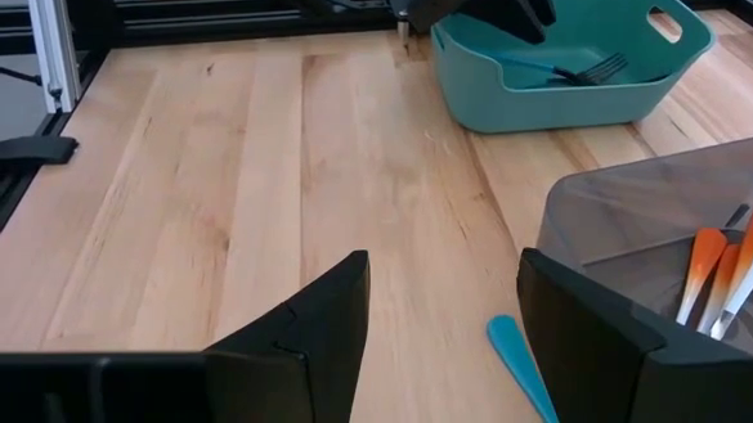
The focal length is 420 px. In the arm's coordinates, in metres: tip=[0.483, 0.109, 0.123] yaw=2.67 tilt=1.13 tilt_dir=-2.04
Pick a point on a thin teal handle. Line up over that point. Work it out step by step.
Thin teal handle: at (523, 365)
Going straight down, the gripper lands at: (429, 421)
Offset right in the picture ≈ 0.050 m
Offset up in the picture ≈ 0.027 m
Picture right, in the arm's axes = (cos(yaw), sin(yaw)) = (cos(2.67), sin(2.67)) = (-0.891, 0.454)
Picture up, in the arm's axes = (-sin(yaw), cos(yaw)) = (-0.454, -0.891)
Move = offset right · picture right + offset up · picture up = 0.050 · (-0.891, 0.454) + 0.027 · (-0.454, -0.891) = (-0.057, -0.001) m
New position = tip + move = (0.483, 0.109) + (-0.057, -0.001) = (0.426, 0.108) m
Distance to move = √((-0.057)² + (-0.001)²) = 0.057 m
Already lined up (within 0.02 m)? 0.057 ≥ 0.02, so no
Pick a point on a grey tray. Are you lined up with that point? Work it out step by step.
Grey tray: at (697, 217)
Going straight down, the gripper lands at: (429, 421)
Offset right in the picture ≈ 0.181 m
Offset up in the picture ≈ 0.120 m
Picture right, in the arm's axes = (cos(yaw), sin(yaw)) = (cos(2.67), sin(2.67)) = (-0.891, 0.454)
Picture up, in the arm's axes = (-sin(yaw), cos(yaw)) = (-0.454, -0.891)
Move = offset right · picture right + offset up · picture up = 0.181 · (-0.891, 0.454) + 0.120 · (-0.454, -0.891) = (-0.216, -0.025) m
New position = tip + move = (0.483, 0.109) + (-0.216, -0.025) = (0.267, 0.084) m
Distance to move = √((-0.216)² + (-0.025)²) = 0.217 m
Lined up (within 0.02 m)? 0.217 ≥ 0.02, so no
